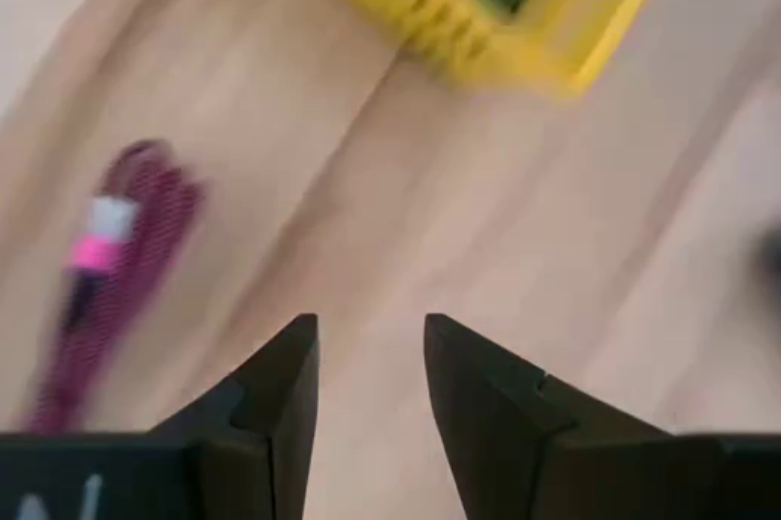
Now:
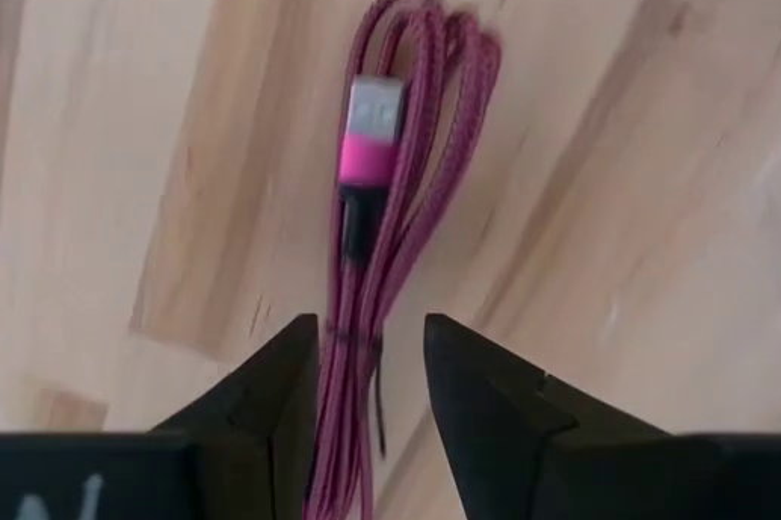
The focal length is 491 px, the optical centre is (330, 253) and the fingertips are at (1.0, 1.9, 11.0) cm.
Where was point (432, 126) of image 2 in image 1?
[149, 239]
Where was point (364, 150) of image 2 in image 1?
[98, 245]
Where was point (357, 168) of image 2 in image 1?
[90, 258]
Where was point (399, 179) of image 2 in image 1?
[114, 269]
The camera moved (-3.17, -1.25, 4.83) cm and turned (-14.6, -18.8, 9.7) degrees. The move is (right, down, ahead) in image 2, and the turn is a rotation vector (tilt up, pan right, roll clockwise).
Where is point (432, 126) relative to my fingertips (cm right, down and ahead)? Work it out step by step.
In image 1: (149, 239)
Lens distortion: small
Without the rotation = (149, 239) rotated by (14.6, 18.8, -9.7) degrees = (304, 132)
Shift in x = 304 - 432 = -128 px
Pixels from centre = 304 - 330 = -26 px
Depth = (focal length · move right - pixels from centre · move ahead) / shift = (491 · (-3.17) - (-26) · 4.83) / (-128) = (-1556.47 - (-125.58)) / (-128) = -1430.89 / (-128) = 11.2 cm
Right of the camera = (x - centre x) · depth / focal length = (432 - 330) · 11.2 / 491 = 2.3 cm
Down from the camera = (y - centre y) · depth / focal length = (126 - 253) · 11.2 / 491 = -2.9 cm
From the fingertips = (right, down, depth) - fingertips = (2.3, -2.9, 11.2) - (1.0, 1.9, 11.0) = (1.3, -4.8, 0.2) cm
Between the fingers? no
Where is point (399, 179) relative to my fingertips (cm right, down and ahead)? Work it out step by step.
In image 1: (114, 269)
Lens distortion: small
Without the rotation = (114, 269) rotated by (14.6, 18.8, -9.7) degrees = (281, 167)
Shift in x = 281 - 399 = -118 px
Pixels from centre = 281 - 330 = -49 px
Depth = (focal length · move right - pixels from centre · move ahead) / shift = (491 · (-3.17) - (-49) · 4.83) / (-118) = (-1556.47 - (-236.67)) / (-118) = -1319.8 / (-118) = 11.2 cm
Right of the camera = (x - centre x) · depth / focal length = (399 - 330) · 11.2 / 491 = 1.6 cm
Down from the camera = (y - centre y) · depth / focal length = (179 - 253) · 11.2 / 491 = -1.7 cm
From the fingertips = (right, down, depth) - fingertips = (1.6, -1.7, 11.2) - (1.0, 1.9, 11.0) = (0.6, -3.6, 0.2) cm
Between the fingers? no
